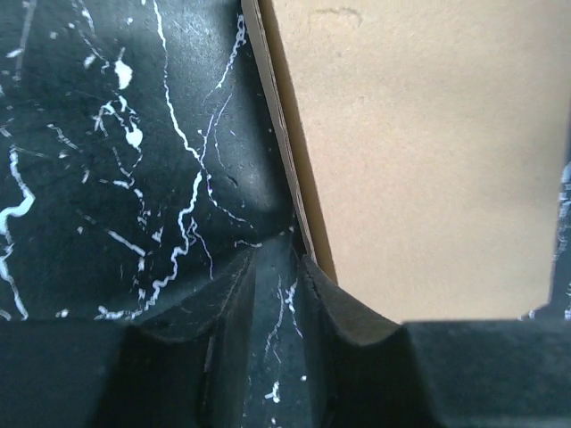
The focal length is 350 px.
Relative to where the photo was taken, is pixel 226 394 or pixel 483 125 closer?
pixel 226 394

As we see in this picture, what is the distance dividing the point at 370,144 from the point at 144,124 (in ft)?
0.280

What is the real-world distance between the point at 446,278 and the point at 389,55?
0.108m

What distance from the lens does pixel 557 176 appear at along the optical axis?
172 mm

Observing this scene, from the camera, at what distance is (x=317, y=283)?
10.4cm

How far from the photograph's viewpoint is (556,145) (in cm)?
16.4

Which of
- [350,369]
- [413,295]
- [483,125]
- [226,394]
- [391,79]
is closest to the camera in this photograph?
[350,369]

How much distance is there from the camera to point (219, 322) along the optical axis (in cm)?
7.6

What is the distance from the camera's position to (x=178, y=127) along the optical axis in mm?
136

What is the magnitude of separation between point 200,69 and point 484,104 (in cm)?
11.3

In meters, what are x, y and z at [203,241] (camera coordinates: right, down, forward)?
(-0.034, 0.011, 0.157)

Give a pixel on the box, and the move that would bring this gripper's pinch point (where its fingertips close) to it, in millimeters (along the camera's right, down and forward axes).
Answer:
[419,160], offset (58, -41, -11)

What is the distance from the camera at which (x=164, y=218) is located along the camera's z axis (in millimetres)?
148

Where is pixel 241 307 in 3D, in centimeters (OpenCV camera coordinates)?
(-1.1, 2.7, 10.5)

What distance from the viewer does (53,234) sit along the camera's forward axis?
0.443ft

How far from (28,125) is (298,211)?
10.9 centimetres

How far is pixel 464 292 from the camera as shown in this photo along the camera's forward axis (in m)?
0.178

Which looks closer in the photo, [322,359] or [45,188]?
[322,359]
